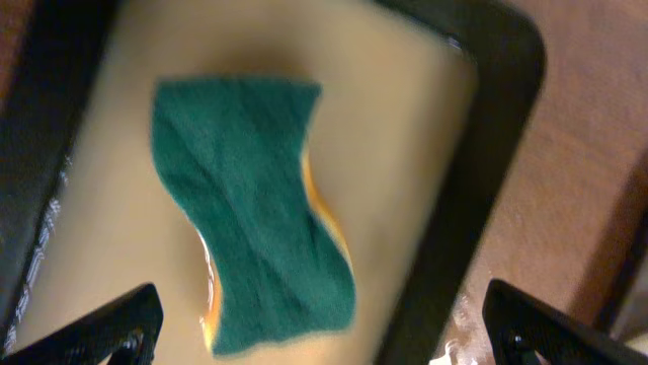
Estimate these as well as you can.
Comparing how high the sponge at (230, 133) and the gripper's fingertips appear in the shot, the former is higher.
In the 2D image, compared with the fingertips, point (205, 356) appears lower.
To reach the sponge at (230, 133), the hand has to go left.
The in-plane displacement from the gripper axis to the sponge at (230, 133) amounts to 40 millimeters to the left and 29 millimeters up.
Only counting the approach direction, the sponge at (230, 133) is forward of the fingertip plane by 66 millimeters.
